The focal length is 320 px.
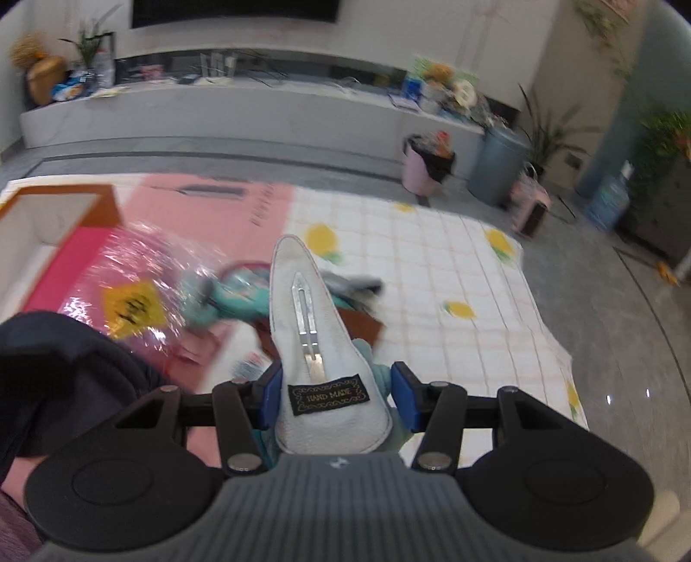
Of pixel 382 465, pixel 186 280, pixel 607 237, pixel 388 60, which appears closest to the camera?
pixel 382 465

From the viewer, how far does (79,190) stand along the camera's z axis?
296 millimetres

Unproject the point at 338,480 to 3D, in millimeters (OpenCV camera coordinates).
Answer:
(0, 35, 53)

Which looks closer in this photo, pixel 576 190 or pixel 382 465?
pixel 382 465

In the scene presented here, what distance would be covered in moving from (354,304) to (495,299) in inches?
9.20

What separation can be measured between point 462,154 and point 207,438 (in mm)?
1695

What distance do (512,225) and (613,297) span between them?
71.5 cm

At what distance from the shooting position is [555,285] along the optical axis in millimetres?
1211

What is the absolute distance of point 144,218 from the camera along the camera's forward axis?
1.396 ft

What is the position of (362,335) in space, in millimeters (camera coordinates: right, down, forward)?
(23, 47, 341)

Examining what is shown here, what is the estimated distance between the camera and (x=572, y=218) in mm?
1735

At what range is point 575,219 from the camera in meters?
1.753

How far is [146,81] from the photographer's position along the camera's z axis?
1.339 metres

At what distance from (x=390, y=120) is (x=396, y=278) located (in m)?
1.298

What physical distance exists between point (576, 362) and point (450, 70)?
1523mm

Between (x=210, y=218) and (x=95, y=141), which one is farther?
(x=95, y=141)

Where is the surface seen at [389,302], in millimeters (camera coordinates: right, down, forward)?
(61, 14, 406)

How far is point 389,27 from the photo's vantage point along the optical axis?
4.088 feet

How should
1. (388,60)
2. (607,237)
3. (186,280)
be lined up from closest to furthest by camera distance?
1. (186,280)
2. (388,60)
3. (607,237)

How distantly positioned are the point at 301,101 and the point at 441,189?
2.669 ft

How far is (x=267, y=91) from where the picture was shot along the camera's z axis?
132.8 cm

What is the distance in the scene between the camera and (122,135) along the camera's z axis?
1.415 metres
